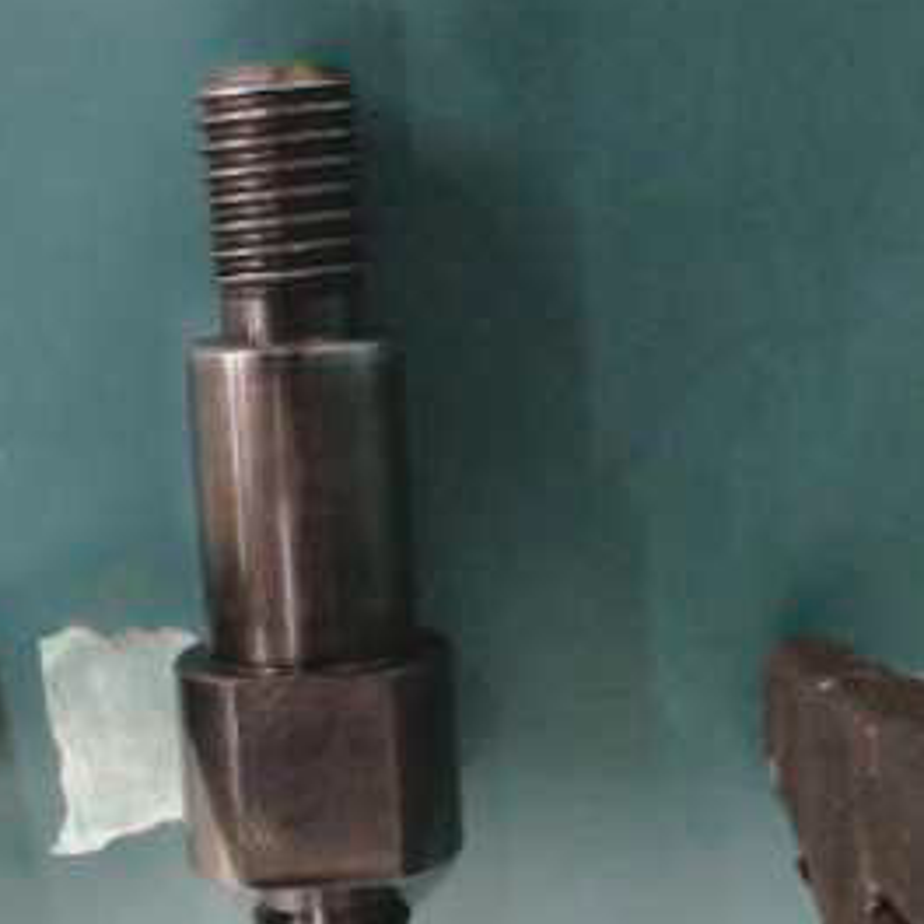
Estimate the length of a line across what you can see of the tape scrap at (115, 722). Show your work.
Real size ≈ 1.6 cm
Opposite edges: (115, 635), (115, 841)
Size in pixels = 841 - 635 = 206 px
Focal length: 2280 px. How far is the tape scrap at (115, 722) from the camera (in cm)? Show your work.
Depth = focal length × real size / size in pixels = 2280 × 1.6 / 206 = 17.7 cm
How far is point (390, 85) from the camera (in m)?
0.15
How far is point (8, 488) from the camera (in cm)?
16.1
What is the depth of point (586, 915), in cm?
17.3
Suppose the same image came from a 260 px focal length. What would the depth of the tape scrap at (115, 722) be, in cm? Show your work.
Depth = focal length × real size / size in pixels = 260 × 1.6 / 206 = 2.0 cm
